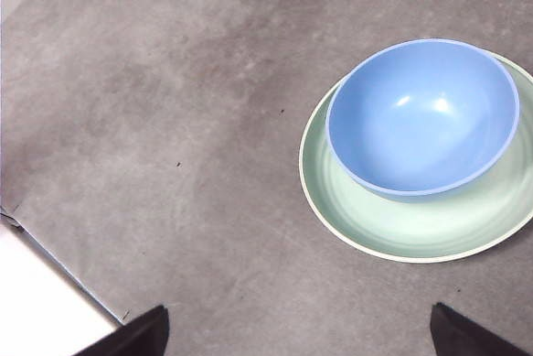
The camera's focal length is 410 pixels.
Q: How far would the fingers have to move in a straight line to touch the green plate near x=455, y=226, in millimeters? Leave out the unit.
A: 228
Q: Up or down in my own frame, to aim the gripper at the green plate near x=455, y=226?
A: down
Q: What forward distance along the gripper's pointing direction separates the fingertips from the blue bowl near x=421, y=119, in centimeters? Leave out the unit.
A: 27
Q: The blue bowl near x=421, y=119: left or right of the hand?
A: right
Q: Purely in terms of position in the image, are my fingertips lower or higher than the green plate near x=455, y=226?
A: lower
